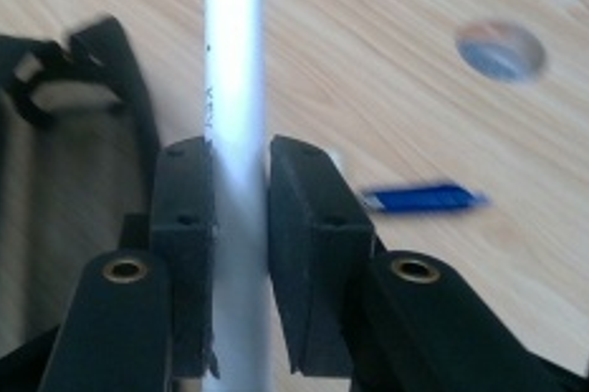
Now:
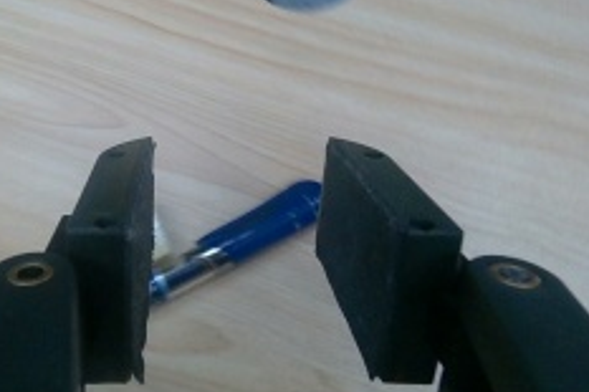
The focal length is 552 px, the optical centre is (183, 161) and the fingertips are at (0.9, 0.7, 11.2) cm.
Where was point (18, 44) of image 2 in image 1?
[275, 27]
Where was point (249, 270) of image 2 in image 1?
[391, 226]
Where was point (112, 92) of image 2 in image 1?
[330, 80]
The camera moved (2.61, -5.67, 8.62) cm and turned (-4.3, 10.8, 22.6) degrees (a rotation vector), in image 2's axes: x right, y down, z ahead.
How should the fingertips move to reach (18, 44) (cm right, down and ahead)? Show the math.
Match in image 1: (275, 27)
Lens distortion: small
Corrected for the turn = (275, 27) rotated by (4.3, -10.8, -22.6) degrees = (106, -21)
Shift in x = 106 - 18 = 88 px
Pixels from centre = 106 - 183 = -77 px
Depth = (focal length × move right - pixels from centre × move ahead) / shift = (552 × 2.61 - (-77) × 8.62) / 88 = (1440.72 - (-663.74)) / 88 = 2104.46 / 88 = 23.9 cm
Right of the camera = (x - centre x) × depth / focal length = (18 - 183) × 23.9 / 552 = -7.1 cm
Down from the camera = (y - centre y) × depth / focal length = (44 - 161) × 23.9 / 552 = -5.1 cm
Offset = (right, down, depth) - fingertips = (-7.1, -5.1, 23.9) - (0.9, 0.7, 11.2) = (-8.0, -5.8, 12.7) cm
Would closing now pinch that exact spot? no
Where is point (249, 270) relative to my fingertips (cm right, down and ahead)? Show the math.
Match in image 1: (391, 226)
Lens distortion: small
Corrected for the turn = (391, 226) rotated by (4.3, -10.8, -22.6) degrees = (282, 122)
Shift in y = 122 - 270 = -148 px
Pixels from centre = 122 - 161 = -39 px
Depth = (focal length × move down - pixels from centre × move ahead) / shift = (552 × (-5.67) - (-39) × 8.62) / (-148) = (-3129.84 - (-336.18)) / (-148) = -2793.66 / (-148) = 18.9 cm
Right of the camera = (x - centre x) × depth / focal length = (249 - 183) × 18.9 / 552 = 2.3 cm
Down from the camera = (y - centre y) × depth / focal length = (270 - 161) × 18.9 / 552 = 3.7 cm
Offset = (right, down, depth) - fingertips = (2.3, 3.7, 18.9) - (0.9, 0.7, 11.2) = (1.4, 3.0, 7.7) cm
Would closing now pinch that exact spot? no
